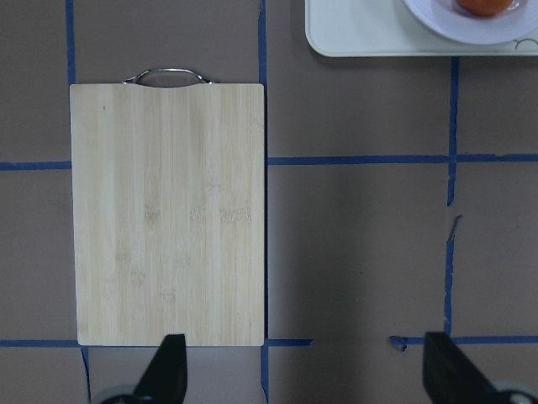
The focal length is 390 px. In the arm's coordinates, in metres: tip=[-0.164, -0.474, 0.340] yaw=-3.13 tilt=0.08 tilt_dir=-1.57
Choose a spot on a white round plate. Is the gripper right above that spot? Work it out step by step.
White round plate: at (443, 16)
Spot straight below the gripper: (283, 240)
Offset right in the image ≈ 0.189 m
Offset up in the image ≈ 0.263 m
Image right, in the arm's axes = (cos(yaw), sin(yaw)) = (cos(-3.13), sin(-3.13)) = (-1.000, -0.012)
Image up, in the arm's axes = (-sin(yaw), cos(yaw)) = (0.012, -1.000)
Move = offset right × image right + offset up × image up = 0.189 × (-1.000, -0.012) + 0.263 × (0.012, -1.000) = (-0.186, -0.265) m
Goal = tip + move = (-0.164, -0.474) + (-0.186, -0.265) = (-0.350, -0.739) m
Length of the move = √((-0.186)² + (-0.265)²) = 0.324 m
Lined up (within 0.02 m)? 0.324 ≥ 0.02, so no
